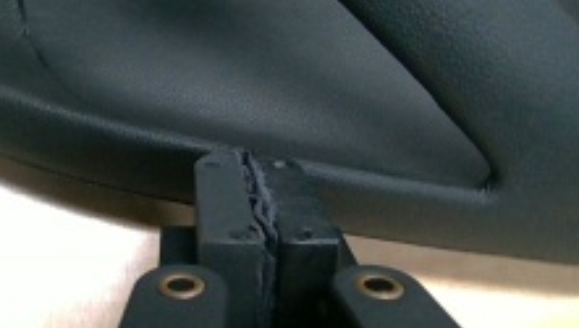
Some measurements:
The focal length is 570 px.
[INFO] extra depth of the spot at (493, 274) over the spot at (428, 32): 0.058 m
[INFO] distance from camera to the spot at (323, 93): 0.113 m
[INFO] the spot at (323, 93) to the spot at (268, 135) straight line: 0.015 m
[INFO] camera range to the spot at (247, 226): 0.077 m
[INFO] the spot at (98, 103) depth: 0.096 m
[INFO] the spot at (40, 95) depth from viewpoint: 0.087 m
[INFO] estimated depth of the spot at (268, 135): 0.105 m
